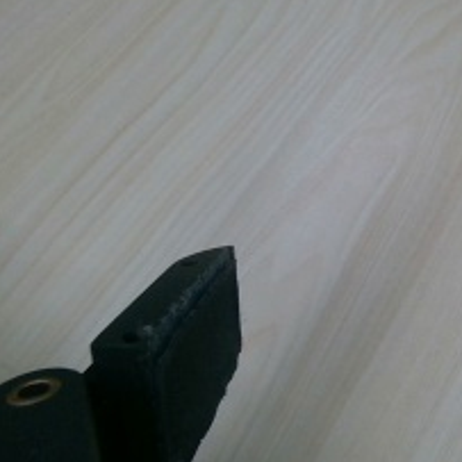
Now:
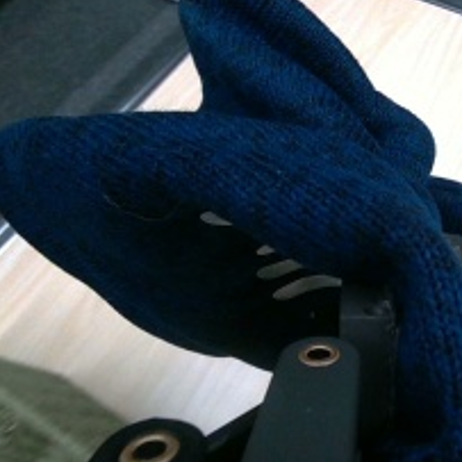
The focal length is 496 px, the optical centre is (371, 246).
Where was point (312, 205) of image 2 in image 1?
moved
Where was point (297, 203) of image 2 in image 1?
moved
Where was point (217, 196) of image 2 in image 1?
moved
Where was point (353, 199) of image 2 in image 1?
moved
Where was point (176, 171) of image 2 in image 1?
moved
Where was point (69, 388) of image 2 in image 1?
out of view
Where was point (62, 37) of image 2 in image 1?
out of view
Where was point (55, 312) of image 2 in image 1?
out of view
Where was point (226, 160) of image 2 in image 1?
moved
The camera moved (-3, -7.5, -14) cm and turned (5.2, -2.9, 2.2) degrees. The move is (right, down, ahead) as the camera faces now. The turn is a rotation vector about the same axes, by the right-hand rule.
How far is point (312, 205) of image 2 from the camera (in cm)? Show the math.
In image 1: it moved, so can't triangulate
Depth ≈ 8.5 cm
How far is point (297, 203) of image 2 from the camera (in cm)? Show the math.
In image 1: it moved, so can't triangulate
Depth ≈ 8.5 cm
